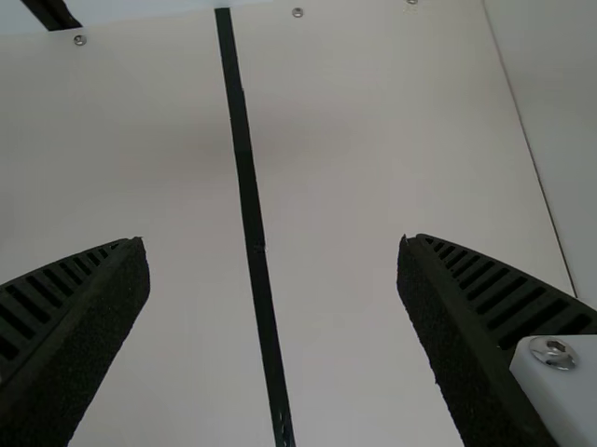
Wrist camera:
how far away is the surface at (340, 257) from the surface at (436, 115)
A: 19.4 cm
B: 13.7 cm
A
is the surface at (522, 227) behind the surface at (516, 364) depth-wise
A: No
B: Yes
B
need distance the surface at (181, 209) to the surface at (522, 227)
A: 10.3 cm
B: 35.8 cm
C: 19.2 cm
B
